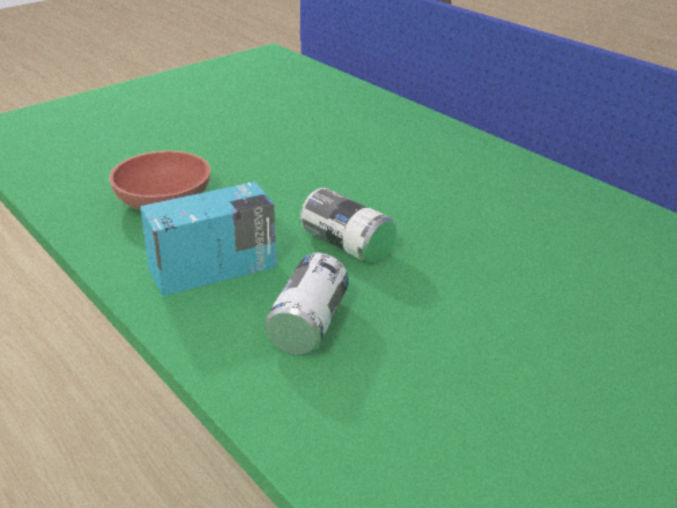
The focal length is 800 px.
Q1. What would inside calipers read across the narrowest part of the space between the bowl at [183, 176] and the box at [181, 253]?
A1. 9.4 cm

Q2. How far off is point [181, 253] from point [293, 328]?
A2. 19.1 cm

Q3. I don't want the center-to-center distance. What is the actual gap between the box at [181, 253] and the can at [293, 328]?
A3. 6.4 cm

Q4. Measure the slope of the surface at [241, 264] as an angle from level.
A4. 90 degrees

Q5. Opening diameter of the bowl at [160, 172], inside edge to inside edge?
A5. 13.9 cm

